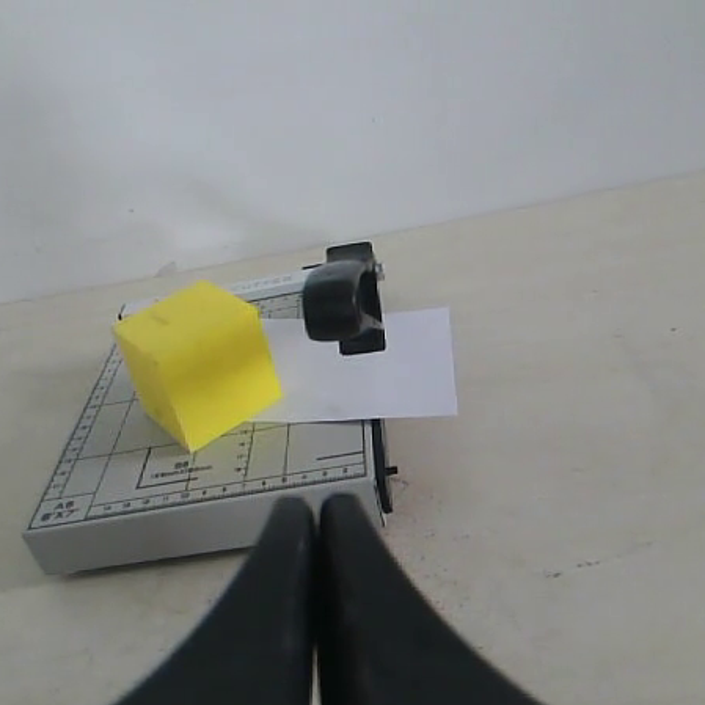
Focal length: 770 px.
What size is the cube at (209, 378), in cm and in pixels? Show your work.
Actual span ≈ 8.2 cm
Opposite edges: (168, 296), (233, 425)
Apparent span = √((233 - 168)² + (425 - 296)²) = 144 px
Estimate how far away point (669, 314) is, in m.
0.484
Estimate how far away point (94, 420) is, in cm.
46.0
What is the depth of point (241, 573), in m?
0.091
